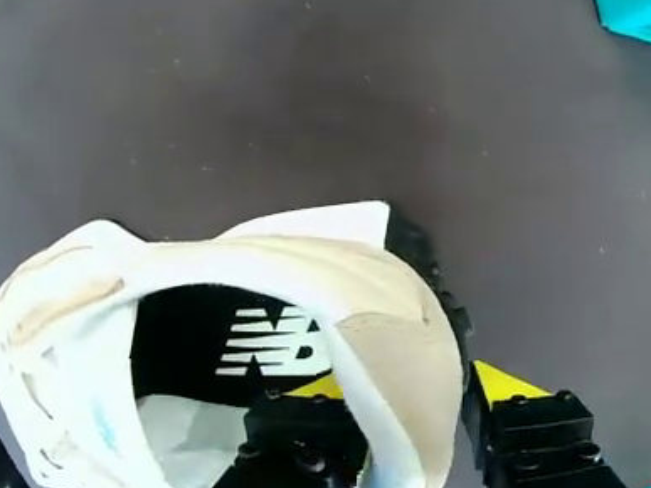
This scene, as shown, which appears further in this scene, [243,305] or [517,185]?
[517,185]

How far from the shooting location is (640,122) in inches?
5.53

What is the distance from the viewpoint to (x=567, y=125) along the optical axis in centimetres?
14.8

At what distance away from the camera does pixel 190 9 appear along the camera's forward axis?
0.159 metres

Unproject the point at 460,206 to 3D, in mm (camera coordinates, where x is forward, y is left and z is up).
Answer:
(160, -64, 18)

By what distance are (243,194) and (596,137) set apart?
0.192 m

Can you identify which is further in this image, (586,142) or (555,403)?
(586,142)

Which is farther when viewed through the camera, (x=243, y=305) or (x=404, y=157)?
(x=404, y=157)

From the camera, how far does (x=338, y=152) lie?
0.533 feet

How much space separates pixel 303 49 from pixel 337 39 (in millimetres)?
17

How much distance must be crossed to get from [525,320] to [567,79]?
0.138 metres

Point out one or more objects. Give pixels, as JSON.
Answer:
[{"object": "heel collar", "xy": [423, 377]}]

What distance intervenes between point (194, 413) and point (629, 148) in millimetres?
269

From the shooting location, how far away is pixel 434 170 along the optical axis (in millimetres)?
159

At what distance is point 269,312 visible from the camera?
0.133 metres

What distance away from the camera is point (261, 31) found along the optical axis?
0.516 ft

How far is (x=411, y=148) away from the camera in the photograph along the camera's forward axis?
0.521 ft

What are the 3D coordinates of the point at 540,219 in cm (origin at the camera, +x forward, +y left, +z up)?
(15.7, -10.9, 1.2)
